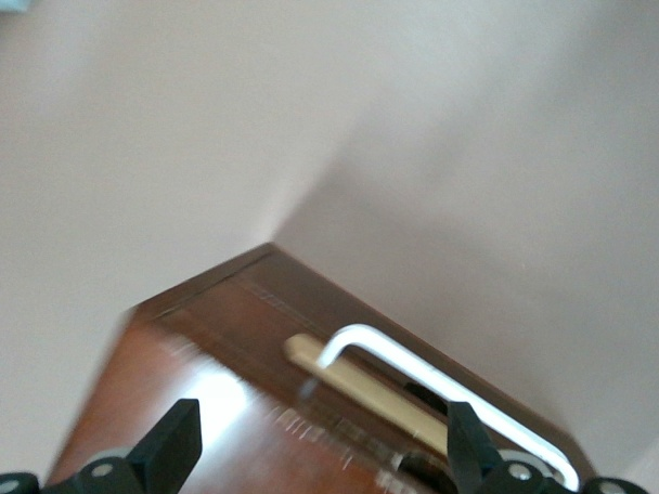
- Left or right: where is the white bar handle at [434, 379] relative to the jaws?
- Right.
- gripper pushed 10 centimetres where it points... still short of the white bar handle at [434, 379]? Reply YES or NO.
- NO.
